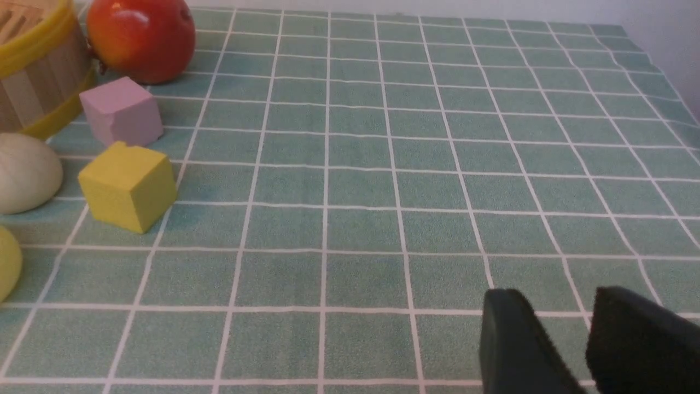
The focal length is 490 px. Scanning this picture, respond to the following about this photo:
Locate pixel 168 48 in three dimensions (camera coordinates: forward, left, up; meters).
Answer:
(0.371, 0.143, 0.117)

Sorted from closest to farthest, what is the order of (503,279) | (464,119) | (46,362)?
(46,362) → (503,279) → (464,119)

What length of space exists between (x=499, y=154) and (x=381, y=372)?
20.0 centimetres

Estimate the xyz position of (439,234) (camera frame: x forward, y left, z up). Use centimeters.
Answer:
(30.7, -4.9, -1.8)

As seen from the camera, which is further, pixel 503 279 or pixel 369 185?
pixel 369 185

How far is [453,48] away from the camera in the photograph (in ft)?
1.611

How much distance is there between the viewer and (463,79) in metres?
0.449

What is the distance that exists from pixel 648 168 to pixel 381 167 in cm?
20.1

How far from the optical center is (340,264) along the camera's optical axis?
11.21 inches

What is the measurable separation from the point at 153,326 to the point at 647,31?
22.78 inches

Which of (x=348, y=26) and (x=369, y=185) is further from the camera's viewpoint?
(x=348, y=26)

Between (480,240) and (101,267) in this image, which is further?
(480,240)

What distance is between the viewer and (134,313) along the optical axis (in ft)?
0.828

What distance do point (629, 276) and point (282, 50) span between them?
341mm

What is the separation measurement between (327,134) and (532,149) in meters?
0.156

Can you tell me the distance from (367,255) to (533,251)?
0.335 feet

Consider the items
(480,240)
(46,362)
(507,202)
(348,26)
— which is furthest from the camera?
(348,26)

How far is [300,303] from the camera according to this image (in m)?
0.263

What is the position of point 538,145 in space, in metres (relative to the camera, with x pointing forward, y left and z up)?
(0.383, -0.137, 0.046)

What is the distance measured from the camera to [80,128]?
357 mm

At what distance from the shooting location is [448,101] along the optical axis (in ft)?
1.378

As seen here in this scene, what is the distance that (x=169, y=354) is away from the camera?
0.238 metres

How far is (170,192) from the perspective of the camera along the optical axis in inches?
11.92
